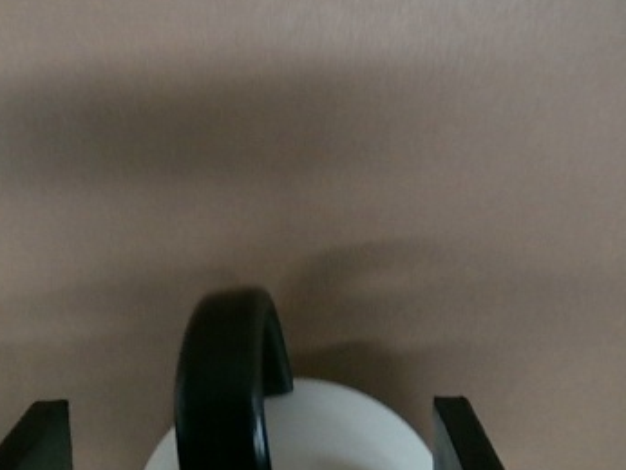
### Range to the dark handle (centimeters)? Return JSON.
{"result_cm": 12.7}

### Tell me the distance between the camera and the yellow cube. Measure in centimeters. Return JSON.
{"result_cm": null}

